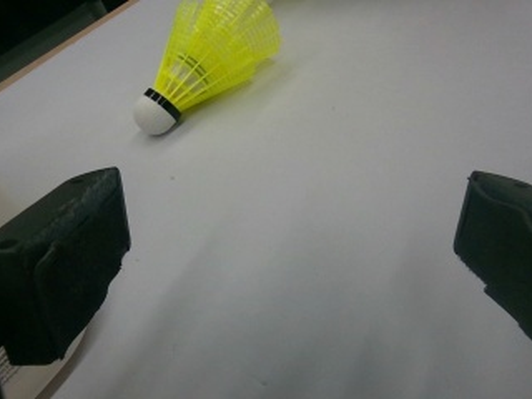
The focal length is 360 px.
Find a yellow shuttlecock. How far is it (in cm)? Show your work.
Position in the image: (225, 37)
Edges: (174, 20), (220, 91)
Size in pixels = sqrt((220 - 174)^2 + (91 - 20)^2) = 85 px
True size: about 5.3 cm
Distance from the camera = focal length * true size / size in pixels = 360 * 5.3 / 85 = 22.4 cm
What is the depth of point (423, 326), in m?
0.12
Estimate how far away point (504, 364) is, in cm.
10.7
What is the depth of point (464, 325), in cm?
11.7
